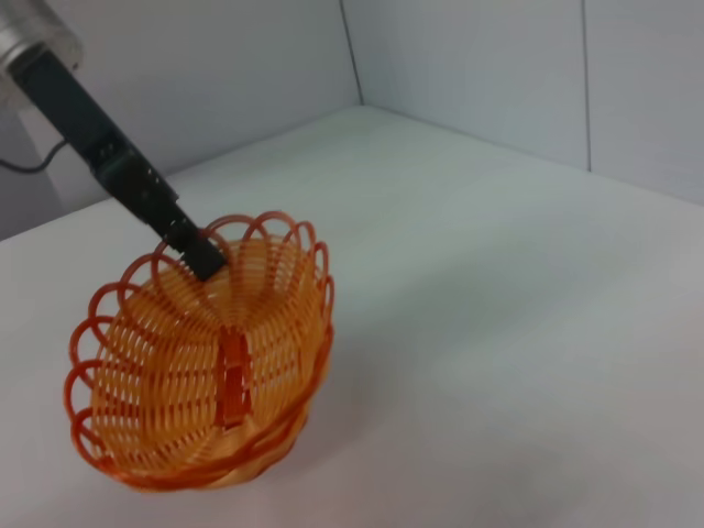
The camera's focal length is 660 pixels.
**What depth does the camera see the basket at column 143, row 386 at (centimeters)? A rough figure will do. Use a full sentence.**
The basket at column 143, row 386 lies at roughly 36 centimeters from the camera.

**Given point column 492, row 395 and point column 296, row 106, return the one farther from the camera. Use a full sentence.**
Of point column 492, row 395 and point column 296, row 106, the more remote from the camera is point column 296, row 106.

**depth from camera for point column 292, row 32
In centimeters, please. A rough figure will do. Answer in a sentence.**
The distance between the camera and point column 292, row 32 comes out to 79 centimeters.

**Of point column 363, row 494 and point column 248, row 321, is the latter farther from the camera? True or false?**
True.

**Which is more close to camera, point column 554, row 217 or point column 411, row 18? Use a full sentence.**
Of the two, point column 554, row 217 and point column 411, row 18, the one nearest the camera is point column 554, row 217.

